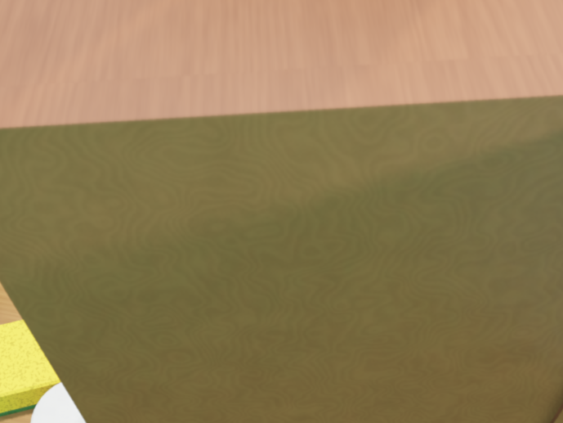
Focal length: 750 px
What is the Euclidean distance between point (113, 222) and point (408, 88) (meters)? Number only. 0.110
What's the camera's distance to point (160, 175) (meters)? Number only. 0.242
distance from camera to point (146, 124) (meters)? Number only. 0.223
